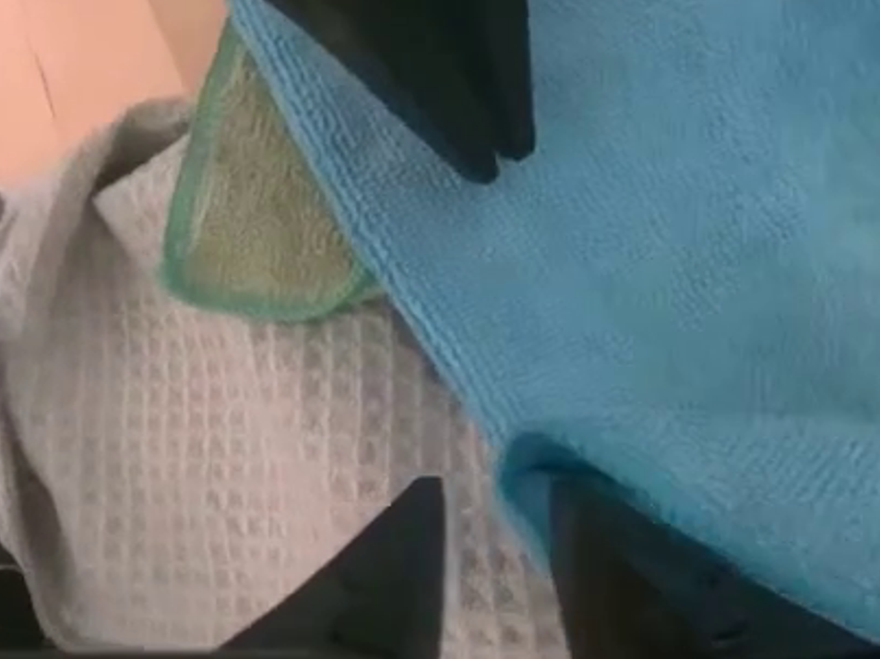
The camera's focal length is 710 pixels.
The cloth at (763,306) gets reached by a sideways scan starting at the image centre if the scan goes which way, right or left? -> right
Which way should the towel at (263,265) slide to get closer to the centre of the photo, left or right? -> right
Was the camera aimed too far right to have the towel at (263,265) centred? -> yes
